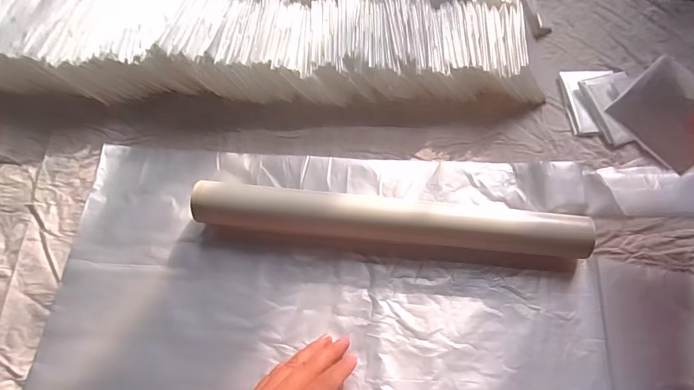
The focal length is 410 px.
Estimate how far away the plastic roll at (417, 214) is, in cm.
38.3
